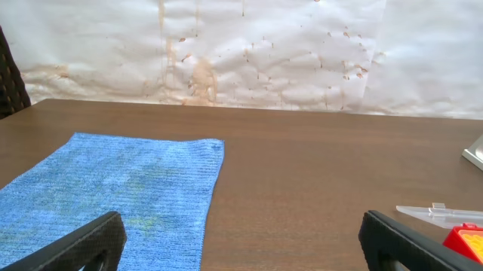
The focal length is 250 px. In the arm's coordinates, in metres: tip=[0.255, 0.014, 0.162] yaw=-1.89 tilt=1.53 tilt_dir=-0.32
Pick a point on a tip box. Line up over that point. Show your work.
Tip box: at (468, 239)
Spot straight below the gripper: below the image
Offset right in the image ~ 0.214 m
Offset up in the image ~ 0.098 m
Image right, in the arm's axes = (cos(yaw), sin(yaw)) = (cos(-1.89), sin(-1.89)) = (-0.314, -0.949)
Image up, in the arm's axes = (-sin(yaw), cos(yaw)) = (0.949, -0.314)
Move = offset right * image right + offset up * image up = 0.214 * (-0.314, -0.949) + 0.098 * (0.949, -0.314) = (0.026, -0.234) m
Target = tip + move = (0.255, 0.014) + (0.026, -0.234) = (0.281, -0.220) m
Length of the move = sqrt(0.026**2 + (-0.234)**2) = 0.235 m
Lined up before the move (within 0.02 m)? 0.235 >= 0.02, so no
